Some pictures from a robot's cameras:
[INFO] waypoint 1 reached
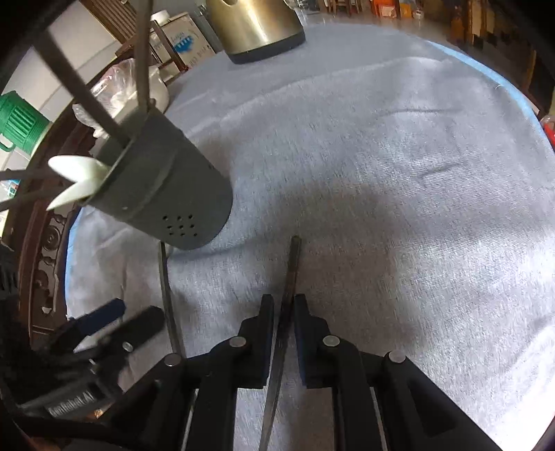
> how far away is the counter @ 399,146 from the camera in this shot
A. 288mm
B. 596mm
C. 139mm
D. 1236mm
C
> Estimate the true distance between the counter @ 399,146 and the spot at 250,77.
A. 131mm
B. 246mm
B
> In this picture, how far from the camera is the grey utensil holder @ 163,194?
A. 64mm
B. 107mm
B
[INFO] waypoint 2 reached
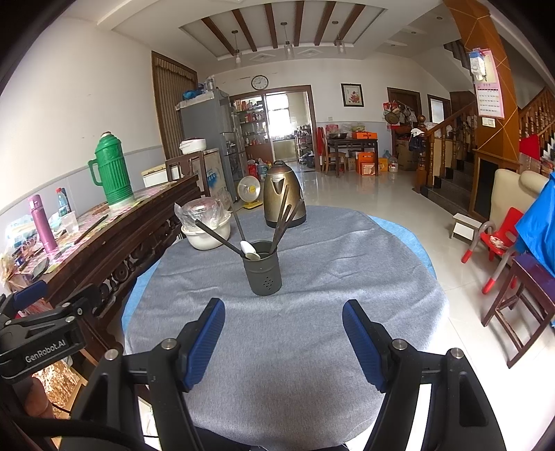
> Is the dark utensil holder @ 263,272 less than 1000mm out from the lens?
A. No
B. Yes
B
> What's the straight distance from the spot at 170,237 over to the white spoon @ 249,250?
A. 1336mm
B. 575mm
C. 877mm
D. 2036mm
B
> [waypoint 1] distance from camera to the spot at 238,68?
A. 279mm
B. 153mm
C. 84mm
A
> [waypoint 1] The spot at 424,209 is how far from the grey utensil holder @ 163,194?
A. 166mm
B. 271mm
A
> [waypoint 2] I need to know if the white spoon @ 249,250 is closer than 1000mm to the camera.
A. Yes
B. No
A
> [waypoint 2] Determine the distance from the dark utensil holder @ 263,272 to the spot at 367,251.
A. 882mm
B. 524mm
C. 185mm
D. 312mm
D
